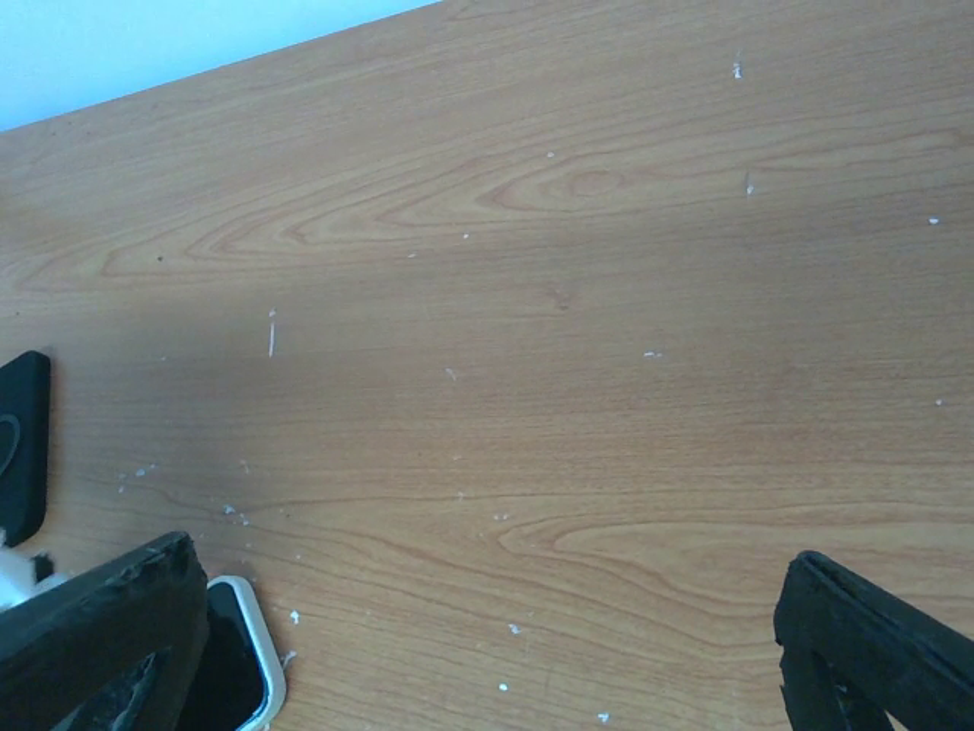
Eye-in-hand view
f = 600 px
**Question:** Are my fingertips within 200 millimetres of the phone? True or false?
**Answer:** false

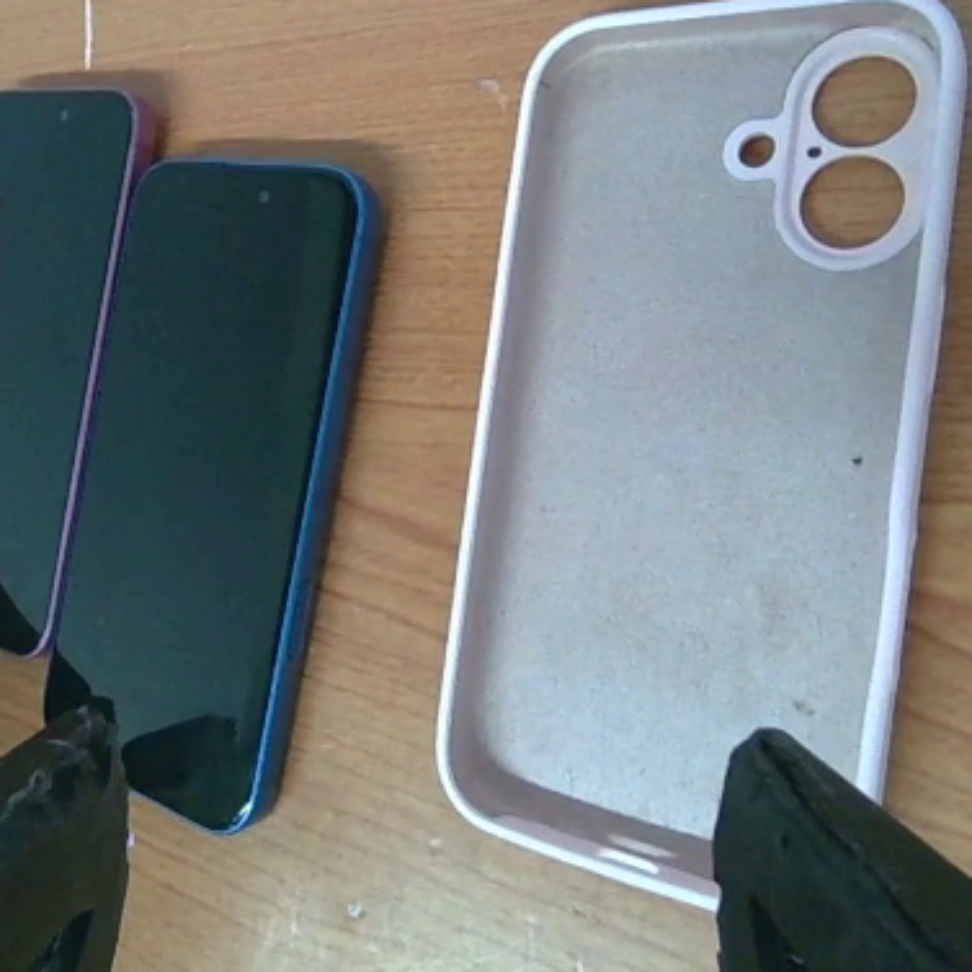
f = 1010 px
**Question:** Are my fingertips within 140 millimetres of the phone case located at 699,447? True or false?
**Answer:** true

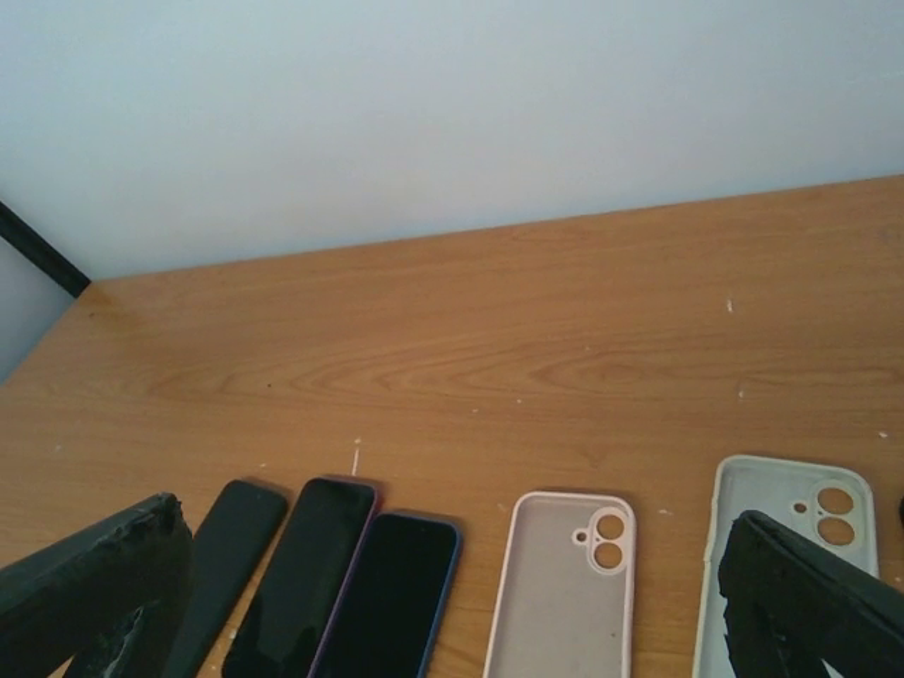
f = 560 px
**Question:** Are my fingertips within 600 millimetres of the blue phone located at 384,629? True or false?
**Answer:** true

